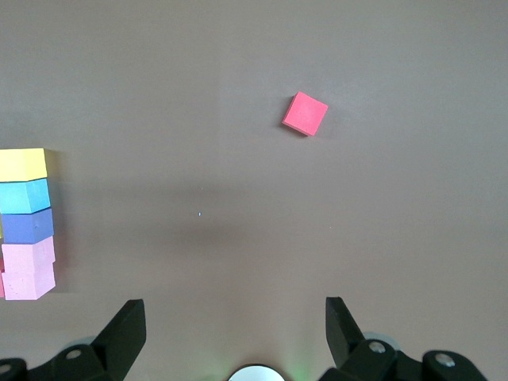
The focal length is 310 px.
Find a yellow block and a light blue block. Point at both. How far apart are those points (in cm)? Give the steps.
Yellow block: at (20, 164), depth ≈ 57.4 cm
Light blue block: at (24, 198), depth ≈ 58.3 cm
Difference across the image ≈ 6.3 cm
Depth difference = 58.3 - 57.4 = 0.9 cm
Straight-line distance = sqrt(difference across the image^2 + depth difference^2) = sqrt(6.3^2 + 0.9^2) = 6.4 cm
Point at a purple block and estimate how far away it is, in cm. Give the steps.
Pixel: (32, 228)
Edges: (26, 214), (30, 242)
Size in pixels = sqrt((30 - 26)^2 + (242 - 214)^2) = 28 px
Actual size ≈ 5.7 cm
Distance = focal length * actual size / size in pixels = 310 * 5.7 / 28 = 63.1 cm
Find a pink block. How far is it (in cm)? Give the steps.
Pixel: (305, 113)
Edges: (290, 106), (320, 121)
Size in pixels = sqrt((320 - 290)^2 + (121 - 106)^2) = 34 px
Actual size ≈ 6.2 cm
Distance = focal length * actual size / size in pixels = 310 * 6.2 / 34 = 56.5 cm
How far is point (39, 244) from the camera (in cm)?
61.3
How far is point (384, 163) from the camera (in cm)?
62.4
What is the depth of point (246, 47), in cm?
58.7
